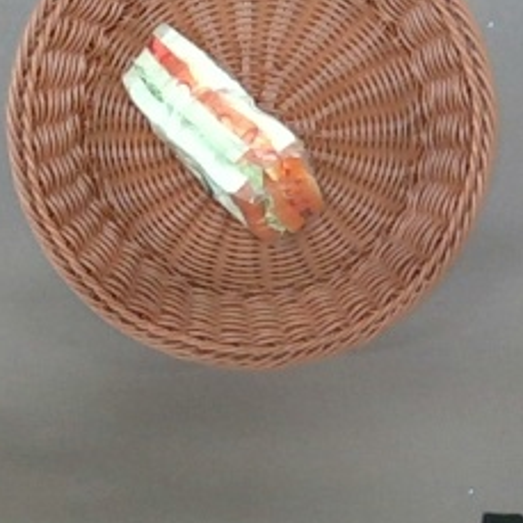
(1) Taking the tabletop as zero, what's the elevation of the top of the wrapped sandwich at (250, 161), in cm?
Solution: Measured up from the tabletop, the highest point of the wrapped sandwich at (250, 161) is at 13 centimeters.
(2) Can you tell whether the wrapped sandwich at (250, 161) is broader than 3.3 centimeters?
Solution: Yes
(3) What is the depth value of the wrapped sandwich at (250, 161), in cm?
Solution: Along the camera's viewing axis, the wrapped sandwich at (250, 161) is 46 centimeters out.
